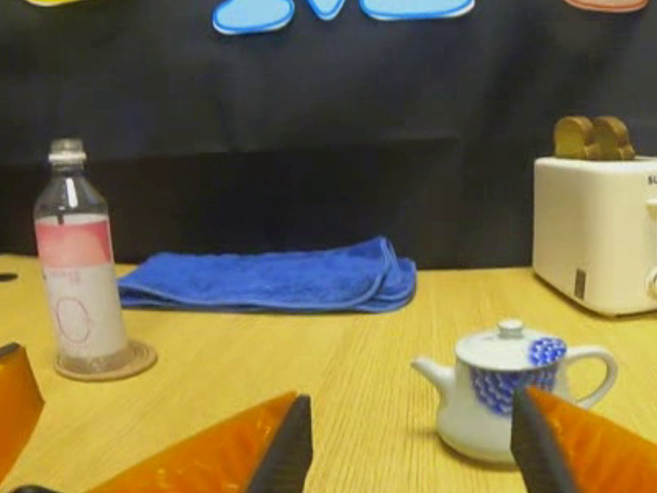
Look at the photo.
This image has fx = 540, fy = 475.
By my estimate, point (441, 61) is 60.8 cm from the camera.
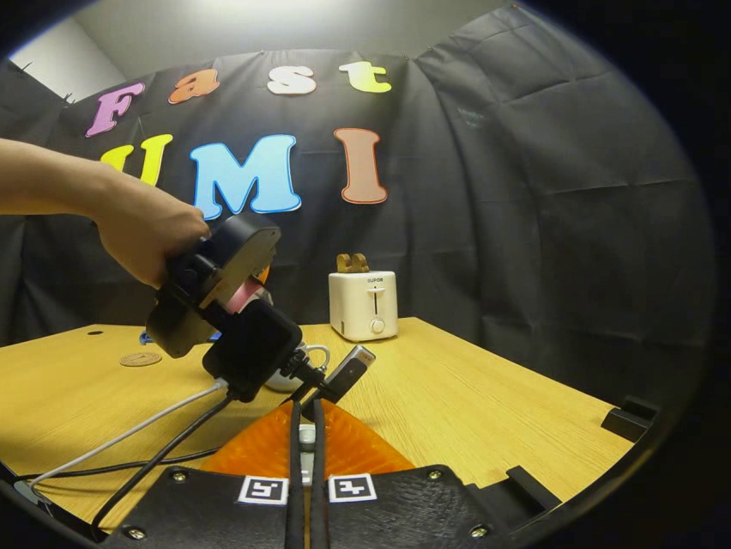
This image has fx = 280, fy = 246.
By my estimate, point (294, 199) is 74.8 cm from the camera.
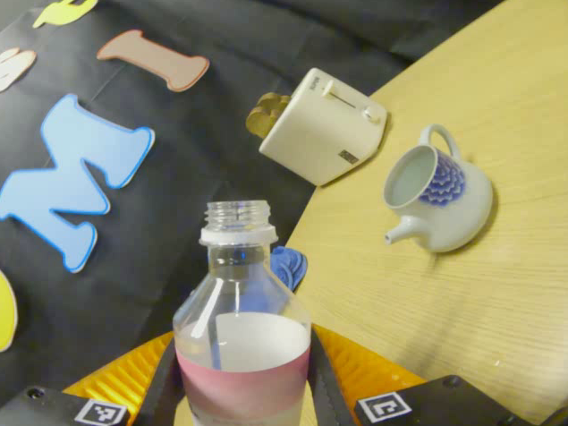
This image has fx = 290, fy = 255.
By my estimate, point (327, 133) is 42.9 cm from the camera.
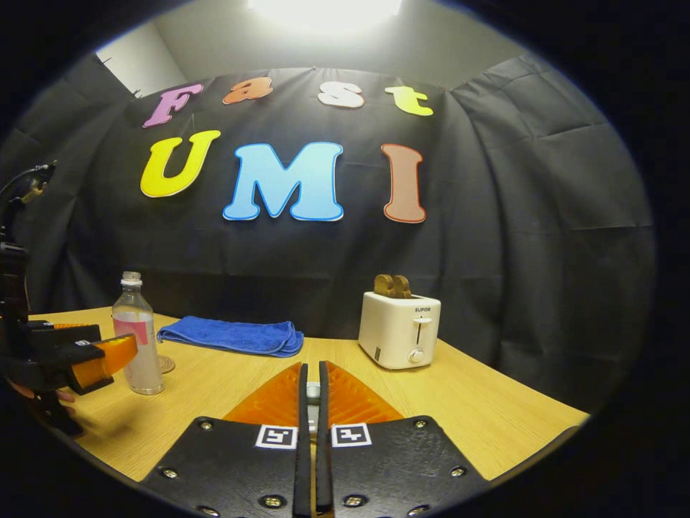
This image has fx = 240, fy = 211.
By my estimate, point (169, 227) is 55.0 cm from the camera.
